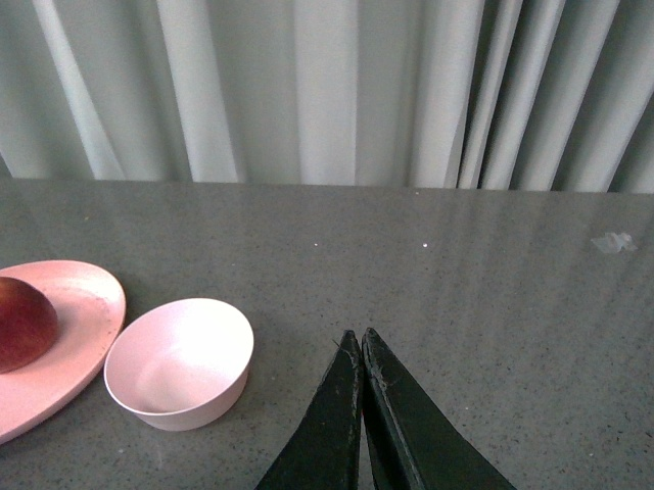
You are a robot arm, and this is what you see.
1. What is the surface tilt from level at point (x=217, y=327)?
65 degrees
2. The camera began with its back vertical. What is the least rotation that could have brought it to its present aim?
36 degrees
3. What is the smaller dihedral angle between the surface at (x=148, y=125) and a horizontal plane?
89 degrees
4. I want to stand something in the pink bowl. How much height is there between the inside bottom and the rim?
0.039 metres
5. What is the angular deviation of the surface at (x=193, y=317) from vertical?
25 degrees
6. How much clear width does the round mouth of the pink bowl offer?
0.115 metres
